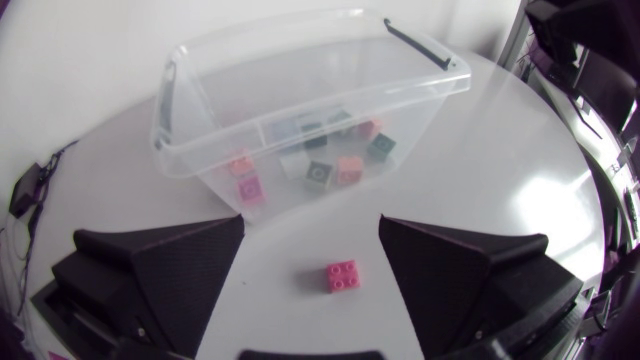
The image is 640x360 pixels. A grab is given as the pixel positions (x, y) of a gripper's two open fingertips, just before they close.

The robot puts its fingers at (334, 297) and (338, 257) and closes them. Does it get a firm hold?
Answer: Yes

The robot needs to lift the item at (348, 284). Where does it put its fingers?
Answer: [[317, 280], [364, 273]]

